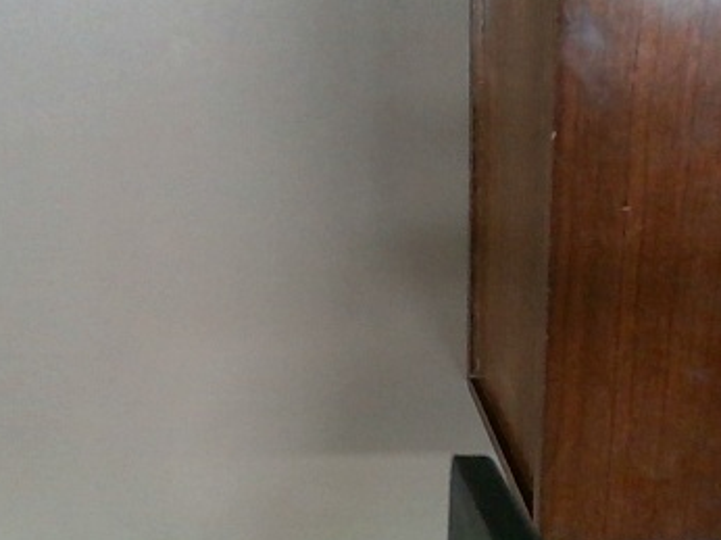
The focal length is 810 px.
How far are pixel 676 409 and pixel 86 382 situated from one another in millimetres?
442

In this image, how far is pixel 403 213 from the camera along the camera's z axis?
0.63 meters

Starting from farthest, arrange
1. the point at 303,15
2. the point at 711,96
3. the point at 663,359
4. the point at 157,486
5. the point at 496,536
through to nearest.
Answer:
the point at 157,486
the point at 303,15
the point at 663,359
the point at 711,96
the point at 496,536

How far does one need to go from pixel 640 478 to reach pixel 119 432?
41.0 cm

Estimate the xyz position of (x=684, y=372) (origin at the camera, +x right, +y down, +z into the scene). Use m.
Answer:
(0.165, 0.051, 0.446)

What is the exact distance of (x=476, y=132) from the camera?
59.2 centimetres

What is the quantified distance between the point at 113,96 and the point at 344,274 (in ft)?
0.74

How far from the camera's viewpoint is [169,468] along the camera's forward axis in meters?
0.69

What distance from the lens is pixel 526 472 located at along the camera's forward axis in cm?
49.1

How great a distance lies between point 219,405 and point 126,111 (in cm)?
25.2

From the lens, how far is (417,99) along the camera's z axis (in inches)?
23.82

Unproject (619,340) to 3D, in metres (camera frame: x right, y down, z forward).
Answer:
(0.132, 0.035, 0.439)

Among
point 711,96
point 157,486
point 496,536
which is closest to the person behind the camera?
point 496,536

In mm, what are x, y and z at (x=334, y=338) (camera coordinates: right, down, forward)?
(-23, 54, 659)

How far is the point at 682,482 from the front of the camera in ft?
1.53

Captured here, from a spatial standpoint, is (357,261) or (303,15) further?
(357,261)

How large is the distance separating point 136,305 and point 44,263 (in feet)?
0.27

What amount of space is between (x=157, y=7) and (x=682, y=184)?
1.238 ft

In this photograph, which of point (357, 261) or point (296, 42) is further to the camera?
point (357, 261)

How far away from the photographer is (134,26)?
0.58 m

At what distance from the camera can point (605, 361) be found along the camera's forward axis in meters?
0.44

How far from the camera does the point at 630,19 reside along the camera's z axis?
1.279 ft
